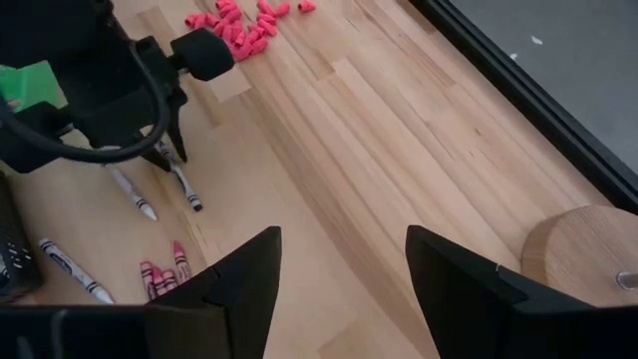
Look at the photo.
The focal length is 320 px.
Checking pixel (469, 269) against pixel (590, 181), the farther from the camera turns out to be pixel (590, 181).
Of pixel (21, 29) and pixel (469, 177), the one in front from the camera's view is pixel (21, 29).
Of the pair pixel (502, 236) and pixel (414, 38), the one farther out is pixel (414, 38).
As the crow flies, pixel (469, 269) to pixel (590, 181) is 389 mm.
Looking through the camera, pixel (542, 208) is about 338 mm away.
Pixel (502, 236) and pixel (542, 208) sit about 59 mm from each other.
